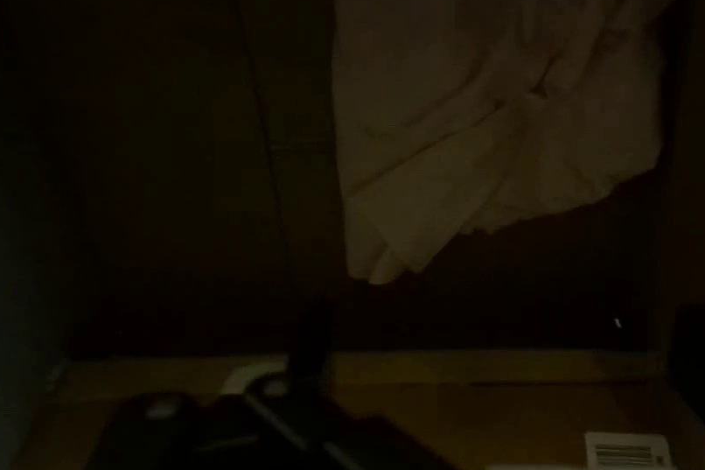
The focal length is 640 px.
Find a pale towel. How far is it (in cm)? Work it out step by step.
Pixel: (495, 109)
Edges: (334, 107), (661, 88)
Size in pixels = √((661 - 334)² + (107 - 88)²) = 328 px
Actual size ≈ 21.7 cm
Depth = focal length × actual size / size in pixels = 640 × 21.7 / 328 = 42.3 cm
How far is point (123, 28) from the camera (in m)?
0.45
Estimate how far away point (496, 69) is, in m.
0.42
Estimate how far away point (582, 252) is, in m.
0.52
